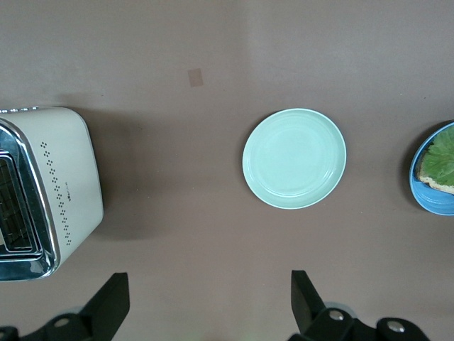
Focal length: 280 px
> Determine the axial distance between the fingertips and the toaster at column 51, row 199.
Still 23.0 cm.
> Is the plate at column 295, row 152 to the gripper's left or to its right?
I'm going with right.
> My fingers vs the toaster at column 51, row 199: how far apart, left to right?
Should be 24.7 cm to the left.
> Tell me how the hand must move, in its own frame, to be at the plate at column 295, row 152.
Shift 13.9 cm to the right, 7.1 cm up and 38.1 cm forward.
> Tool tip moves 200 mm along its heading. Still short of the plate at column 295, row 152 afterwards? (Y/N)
Y.
